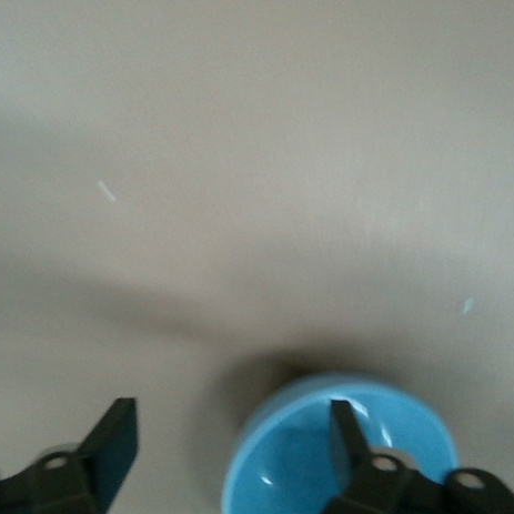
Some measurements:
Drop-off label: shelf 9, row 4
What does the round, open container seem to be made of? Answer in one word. Plastic
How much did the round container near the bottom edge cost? I can't tell its price from a photo.
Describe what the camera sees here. A shiny blue round container sits at the bottom of the view on a plain, pale greyish surface, partly cut off by the edge. Two black gripper fingers reach in from the bottom corners, with the right one over the container. Soft shadows and a couple of small pale marks show on the surface.
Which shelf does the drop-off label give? Shelf 9
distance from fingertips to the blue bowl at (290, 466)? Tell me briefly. Estimated at 12.1 cm.
